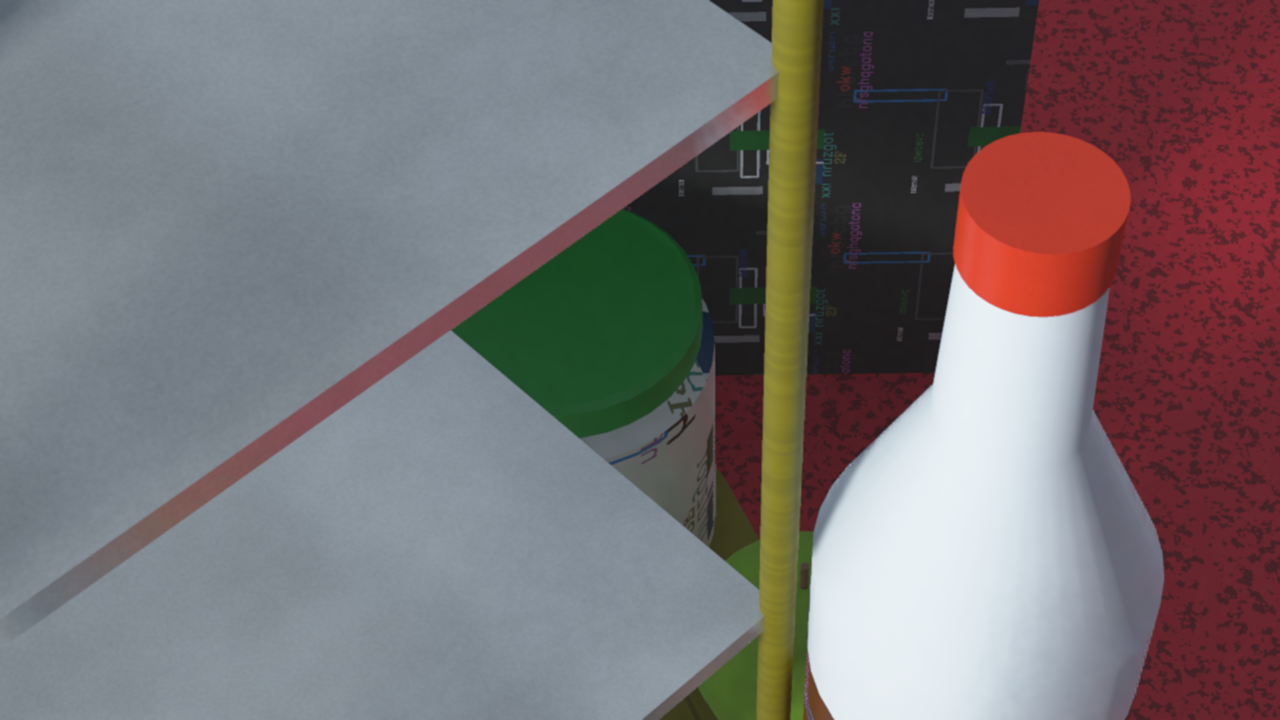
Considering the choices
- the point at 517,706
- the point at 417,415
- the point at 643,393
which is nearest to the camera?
the point at 517,706

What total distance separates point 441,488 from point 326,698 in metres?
0.060

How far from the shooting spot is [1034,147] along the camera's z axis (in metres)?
0.411

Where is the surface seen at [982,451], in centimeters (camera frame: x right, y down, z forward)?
(6.7, 1.8, 44.0)

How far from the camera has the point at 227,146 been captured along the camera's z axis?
366 millimetres

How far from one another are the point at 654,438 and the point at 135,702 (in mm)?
189

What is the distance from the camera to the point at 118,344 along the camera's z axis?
1.118 feet

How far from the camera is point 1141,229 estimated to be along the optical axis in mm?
802

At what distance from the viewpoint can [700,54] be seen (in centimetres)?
37.7

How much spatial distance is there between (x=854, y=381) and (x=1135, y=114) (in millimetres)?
167

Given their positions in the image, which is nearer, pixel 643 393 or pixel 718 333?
pixel 643 393

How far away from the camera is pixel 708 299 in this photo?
2.408 ft

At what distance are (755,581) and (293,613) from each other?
176 mm

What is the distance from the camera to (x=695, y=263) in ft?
2.363

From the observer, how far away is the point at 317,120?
0.370 metres

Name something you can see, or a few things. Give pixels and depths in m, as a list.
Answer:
- bottle [997,482]: 0.444 m

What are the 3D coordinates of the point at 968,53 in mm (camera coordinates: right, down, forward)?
(94, -88, 649)

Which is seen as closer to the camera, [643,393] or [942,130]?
[643,393]
